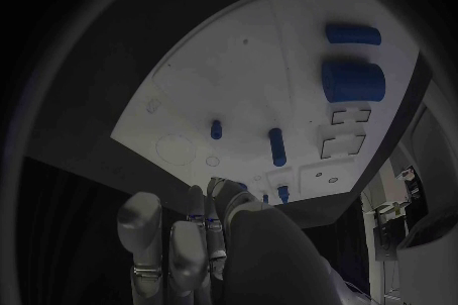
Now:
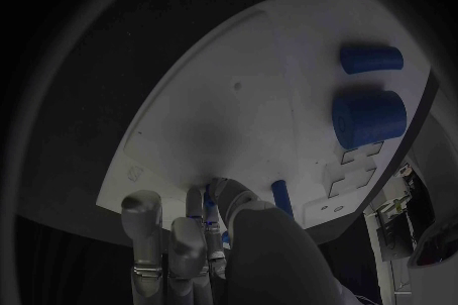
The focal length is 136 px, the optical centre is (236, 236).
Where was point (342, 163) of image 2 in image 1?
[332, 123]
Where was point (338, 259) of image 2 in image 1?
[332, 247]
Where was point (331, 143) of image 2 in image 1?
[323, 105]
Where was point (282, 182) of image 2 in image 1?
[279, 131]
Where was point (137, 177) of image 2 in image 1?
[155, 110]
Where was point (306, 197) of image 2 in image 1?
[301, 158]
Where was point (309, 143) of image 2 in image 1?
[302, 101]
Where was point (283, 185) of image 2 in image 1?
[280, 134]
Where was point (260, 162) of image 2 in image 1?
[260, 107]
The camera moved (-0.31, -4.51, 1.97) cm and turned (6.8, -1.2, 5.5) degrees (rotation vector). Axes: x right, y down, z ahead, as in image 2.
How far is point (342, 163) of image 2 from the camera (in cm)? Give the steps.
Match in image 1: (332, 123)
Lens distortion: too large to triangulate
Depth by eye ≈ 11.3 cm
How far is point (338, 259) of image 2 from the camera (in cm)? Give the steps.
Match in image 1: (332, 247)
Lens distortion: too large to triangulate
Depth by eye ≈ 110.6 cm
